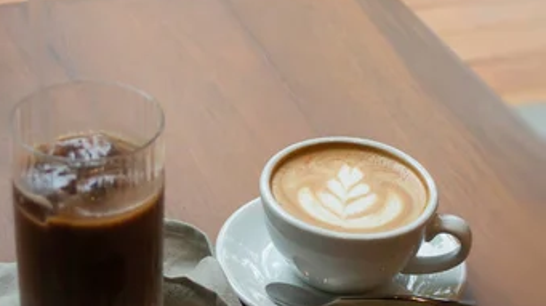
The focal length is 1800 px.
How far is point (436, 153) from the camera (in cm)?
109.0
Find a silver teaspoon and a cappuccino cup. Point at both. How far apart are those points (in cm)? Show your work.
Silver teaspoon: at (325, 300), depth ~ 95.6 cm
Cappuccino cup: at (357, 215), depth ~ 95.9 cm
Offset in the image plane ~ 4.8 cm
Depth offset = 95.9 - 95.6 = 0.3 cm
Straight-line distance = sqrt(offset in the image plane**2 + depth offset**2) = sqrt(4.8**2 + 0.3**2) = 4.8 cm
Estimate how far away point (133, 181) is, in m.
0.835
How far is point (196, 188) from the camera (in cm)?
105.2
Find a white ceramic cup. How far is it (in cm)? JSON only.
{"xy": [362, 249], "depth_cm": 93.1}
